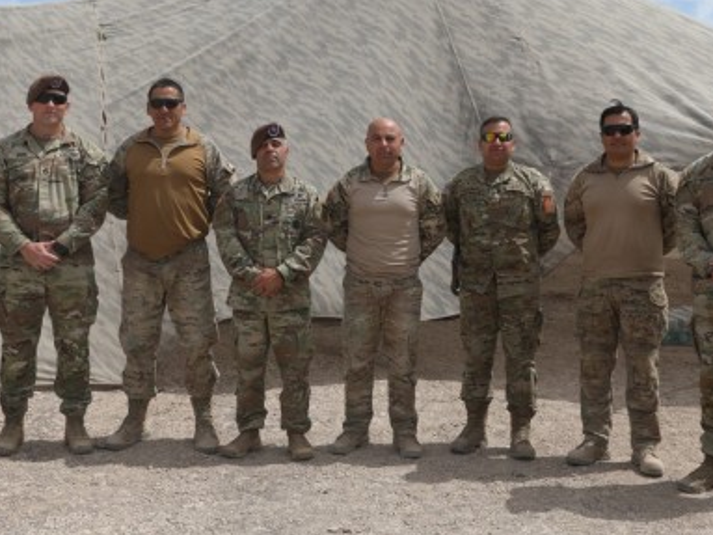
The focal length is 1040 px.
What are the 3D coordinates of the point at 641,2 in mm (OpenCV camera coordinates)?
(2793, -2592, 10102)

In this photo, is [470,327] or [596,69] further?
[596,69]

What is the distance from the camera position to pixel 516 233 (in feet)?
18.0

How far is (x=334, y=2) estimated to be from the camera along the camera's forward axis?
28.9ft

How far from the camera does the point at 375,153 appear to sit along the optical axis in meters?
5.43

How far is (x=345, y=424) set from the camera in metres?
5.78

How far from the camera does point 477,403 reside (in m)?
5.80

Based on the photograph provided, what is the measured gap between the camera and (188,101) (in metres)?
7.95

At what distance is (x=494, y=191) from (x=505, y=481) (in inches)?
59.3

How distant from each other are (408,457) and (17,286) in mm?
2261

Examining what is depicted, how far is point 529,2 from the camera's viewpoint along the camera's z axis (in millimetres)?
9017

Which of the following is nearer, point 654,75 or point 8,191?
point 8,191

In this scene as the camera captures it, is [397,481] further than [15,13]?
No

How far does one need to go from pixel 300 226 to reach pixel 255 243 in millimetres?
253

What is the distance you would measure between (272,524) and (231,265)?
1367 mm

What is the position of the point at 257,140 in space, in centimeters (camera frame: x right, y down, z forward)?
(-52, -66, 540)

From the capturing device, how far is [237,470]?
5.43 metres

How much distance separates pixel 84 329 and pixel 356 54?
3.86 meters

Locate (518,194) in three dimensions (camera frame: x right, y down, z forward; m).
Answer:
(0.86, -0.39, 5.51)

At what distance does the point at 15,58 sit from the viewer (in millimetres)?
7994

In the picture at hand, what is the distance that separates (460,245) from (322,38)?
3474 mm
